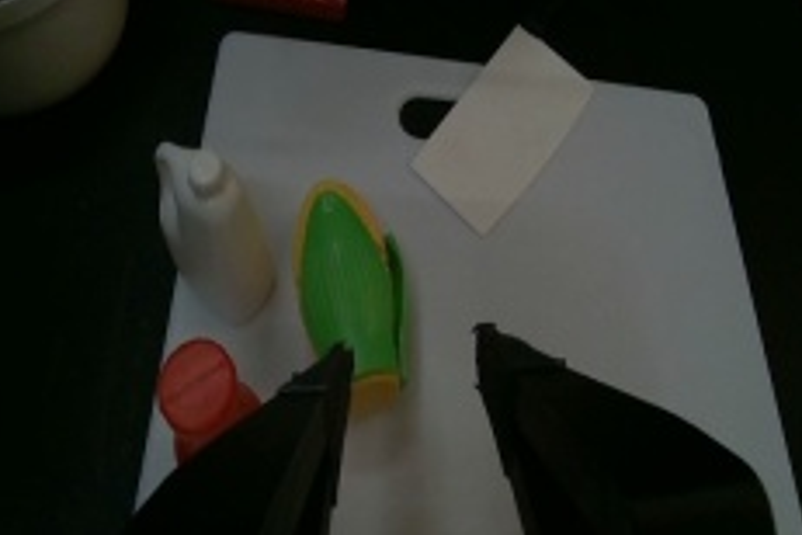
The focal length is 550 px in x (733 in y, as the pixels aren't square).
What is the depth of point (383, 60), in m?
0.285
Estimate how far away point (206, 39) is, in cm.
27.9
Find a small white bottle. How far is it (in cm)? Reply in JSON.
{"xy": [206, 213], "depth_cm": 18.8}
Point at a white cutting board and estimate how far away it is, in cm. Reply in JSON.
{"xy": [619, 279], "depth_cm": 25.6}
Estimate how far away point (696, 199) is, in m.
0.276
